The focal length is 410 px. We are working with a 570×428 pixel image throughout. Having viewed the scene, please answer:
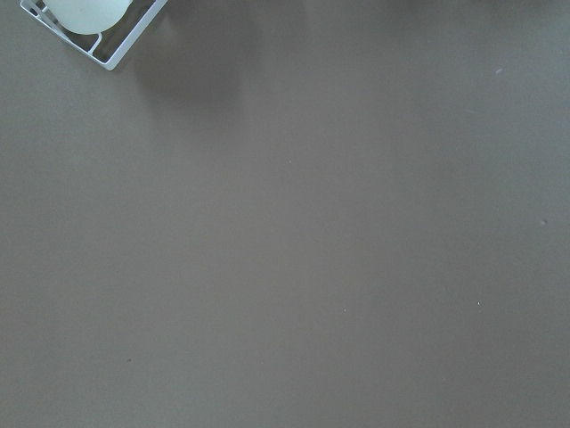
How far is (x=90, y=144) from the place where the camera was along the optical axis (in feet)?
1.48

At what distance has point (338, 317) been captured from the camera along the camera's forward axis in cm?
41.5

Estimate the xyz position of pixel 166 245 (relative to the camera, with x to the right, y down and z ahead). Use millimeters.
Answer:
(-123, 30, 431)

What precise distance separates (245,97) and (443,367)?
34.4 cm

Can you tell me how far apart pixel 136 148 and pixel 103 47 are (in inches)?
4.67

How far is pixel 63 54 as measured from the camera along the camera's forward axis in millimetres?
466

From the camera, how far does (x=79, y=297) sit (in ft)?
1.40

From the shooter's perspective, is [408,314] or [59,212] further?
[59,212]

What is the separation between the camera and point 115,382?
16.29 inches

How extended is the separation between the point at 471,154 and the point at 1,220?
0.50m

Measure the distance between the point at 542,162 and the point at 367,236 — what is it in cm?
19.9

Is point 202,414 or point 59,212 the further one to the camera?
point 59,212

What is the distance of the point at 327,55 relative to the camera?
45.5 centimetres

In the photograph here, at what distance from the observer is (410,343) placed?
0.41 metres

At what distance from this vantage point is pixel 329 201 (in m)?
0.43

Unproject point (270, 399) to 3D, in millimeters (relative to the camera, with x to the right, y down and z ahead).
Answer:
(-15, 179, 406)

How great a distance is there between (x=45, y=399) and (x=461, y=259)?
1.449ft

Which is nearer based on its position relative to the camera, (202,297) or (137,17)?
(202,297)

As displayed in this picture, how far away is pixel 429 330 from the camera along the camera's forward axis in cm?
41.0

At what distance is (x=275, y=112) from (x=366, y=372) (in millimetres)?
283

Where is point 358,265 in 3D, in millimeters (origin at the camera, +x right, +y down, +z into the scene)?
(74, 50, 421)
